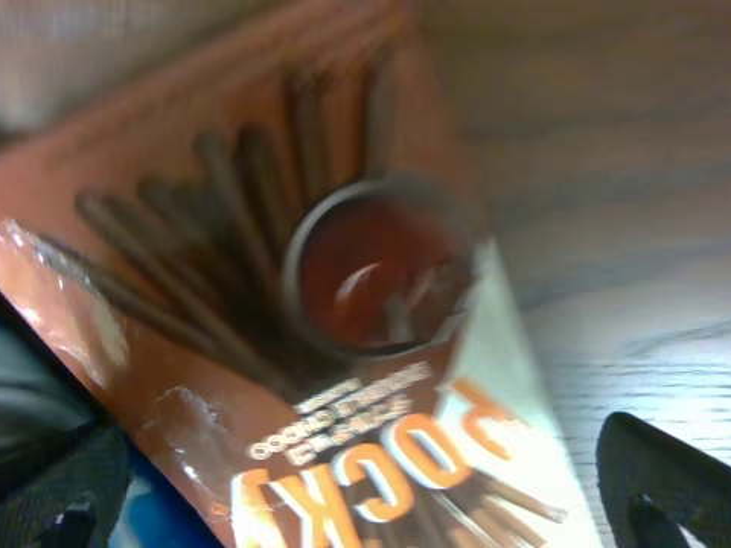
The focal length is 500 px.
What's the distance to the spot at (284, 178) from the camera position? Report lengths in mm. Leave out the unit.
74

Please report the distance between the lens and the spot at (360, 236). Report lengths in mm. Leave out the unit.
79

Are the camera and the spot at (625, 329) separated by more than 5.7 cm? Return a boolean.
True

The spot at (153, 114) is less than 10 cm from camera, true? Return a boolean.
True

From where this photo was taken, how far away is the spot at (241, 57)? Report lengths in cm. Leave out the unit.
6.9

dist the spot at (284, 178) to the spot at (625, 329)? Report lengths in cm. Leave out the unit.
9.7

